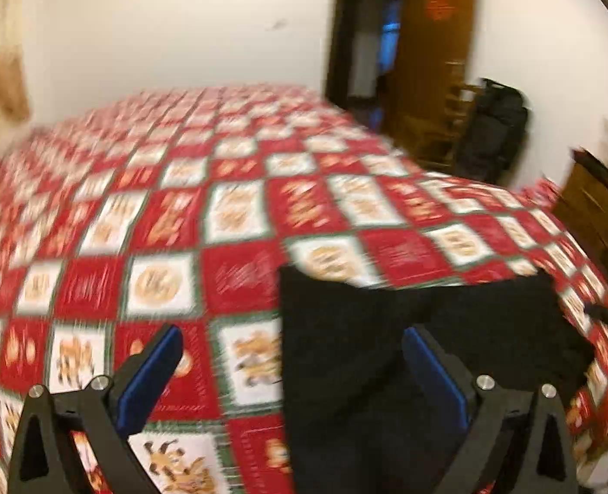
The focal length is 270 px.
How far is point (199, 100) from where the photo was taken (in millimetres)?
915

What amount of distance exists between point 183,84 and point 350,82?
9.296 feet

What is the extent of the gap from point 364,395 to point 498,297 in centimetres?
20.8

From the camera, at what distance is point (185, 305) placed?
241 mm

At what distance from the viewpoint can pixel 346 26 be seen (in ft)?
9.363

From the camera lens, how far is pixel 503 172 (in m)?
1.383

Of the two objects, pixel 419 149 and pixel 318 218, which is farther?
pixel 419 149

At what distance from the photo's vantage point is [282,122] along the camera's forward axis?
25.84 inches

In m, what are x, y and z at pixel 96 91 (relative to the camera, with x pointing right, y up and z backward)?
(-1.561, 1.209, -1.290)

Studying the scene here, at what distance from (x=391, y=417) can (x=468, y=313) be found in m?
0.145

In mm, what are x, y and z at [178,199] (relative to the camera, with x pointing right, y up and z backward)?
(-193, 75, -374)

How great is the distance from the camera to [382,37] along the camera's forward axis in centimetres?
309.1

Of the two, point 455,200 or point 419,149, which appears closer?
point 455,200

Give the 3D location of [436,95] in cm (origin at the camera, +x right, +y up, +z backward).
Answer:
(111.2, 125.2, -174.3)

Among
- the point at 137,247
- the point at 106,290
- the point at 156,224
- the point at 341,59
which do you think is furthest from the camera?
the point at 341,59

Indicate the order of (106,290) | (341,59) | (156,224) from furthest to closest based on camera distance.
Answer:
(341,59) > (156,224) > (106,290)

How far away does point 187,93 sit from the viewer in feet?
3.513

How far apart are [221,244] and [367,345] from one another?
203mm

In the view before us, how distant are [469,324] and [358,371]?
0.138 metres

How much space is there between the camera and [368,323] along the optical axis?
23.1 centimetres

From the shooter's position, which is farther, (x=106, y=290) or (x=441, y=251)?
(x=441, y=251)

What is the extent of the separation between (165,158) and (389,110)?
101.88 inches

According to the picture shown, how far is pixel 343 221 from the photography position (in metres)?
0.356
